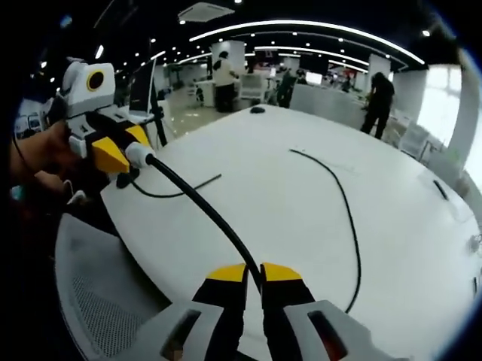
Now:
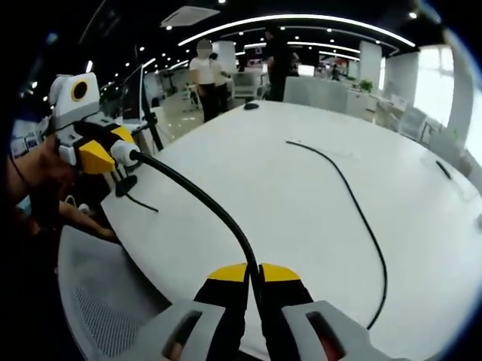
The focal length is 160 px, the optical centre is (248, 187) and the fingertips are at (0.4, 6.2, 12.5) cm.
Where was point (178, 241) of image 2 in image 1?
[179, 240]
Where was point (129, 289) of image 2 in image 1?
[128, 285]
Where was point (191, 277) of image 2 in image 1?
[191, 276]
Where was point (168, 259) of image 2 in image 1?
[168, 257]
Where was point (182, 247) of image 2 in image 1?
[183, 245]
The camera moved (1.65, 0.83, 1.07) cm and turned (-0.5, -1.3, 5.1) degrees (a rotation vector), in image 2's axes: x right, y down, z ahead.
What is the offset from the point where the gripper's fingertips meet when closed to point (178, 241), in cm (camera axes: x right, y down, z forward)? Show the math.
Same point in image 1: (179, 240)
Lens distortion: too large to triangulate
Depth ≈ 28.6 cm
Right of the camera ≈ -14.2 cm
Down from the camera ≈ 11.0 cm
From the fingertips = (right, down, depth) - fingertips = (-14.2, 11.0, 28.6) - (0.4, 6.2, 12.5) = (-14.6, 4.8, 16.1) cm
Between the fingers? no
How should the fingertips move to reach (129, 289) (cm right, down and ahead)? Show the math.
Same point in image 1: (128, 285)
Lens distortion: too large to triangulate
Depth ≈ 18.5 cm
Right of the camera ≈ -21.9 cm
Down from the camera ≈ 19.0 cm
From the fingertips = (right, down, depth) - fingertips = (-21.9, 19.0, 18.5) - (0.4, 6.2, 12.5) = (-22.3, 12.8, 6.0) cm
Between the fingers? no
